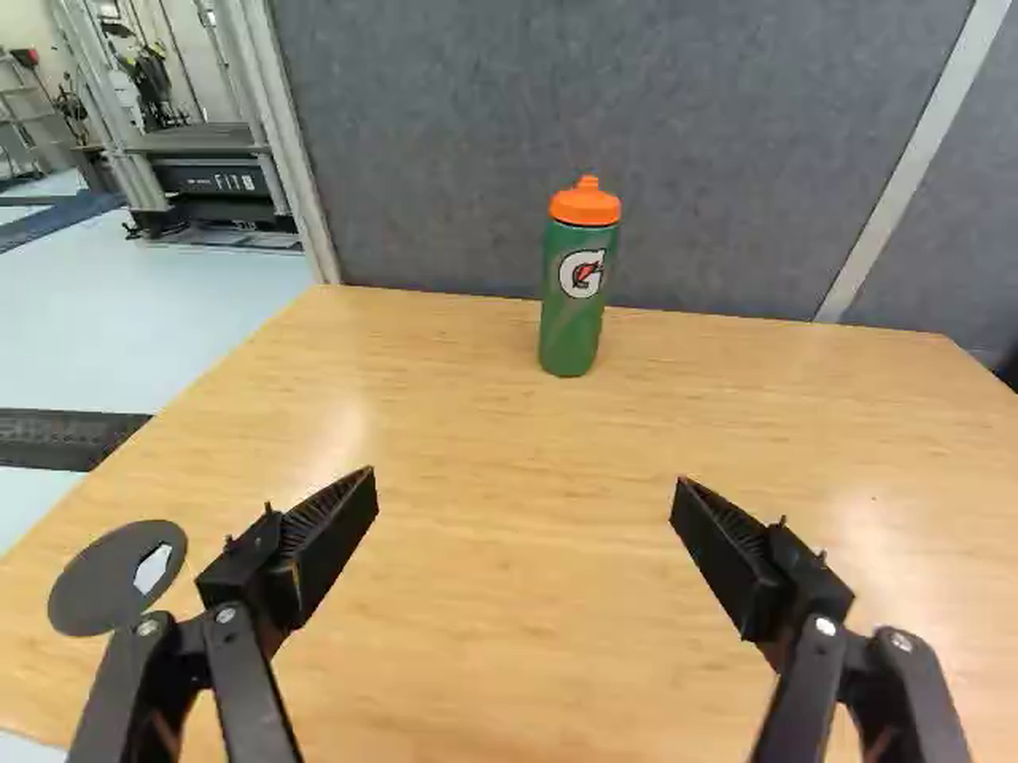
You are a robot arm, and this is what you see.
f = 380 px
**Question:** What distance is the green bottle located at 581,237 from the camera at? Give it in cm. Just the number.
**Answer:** 36.6

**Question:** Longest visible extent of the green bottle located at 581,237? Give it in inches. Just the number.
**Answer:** 8.4

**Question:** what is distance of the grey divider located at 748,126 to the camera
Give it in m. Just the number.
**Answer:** 0.476

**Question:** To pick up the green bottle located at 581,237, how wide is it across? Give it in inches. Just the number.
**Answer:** 2.6

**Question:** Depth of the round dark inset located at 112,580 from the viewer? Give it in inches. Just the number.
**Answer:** 10.7

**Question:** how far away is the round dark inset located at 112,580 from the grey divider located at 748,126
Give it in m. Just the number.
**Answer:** 0.795

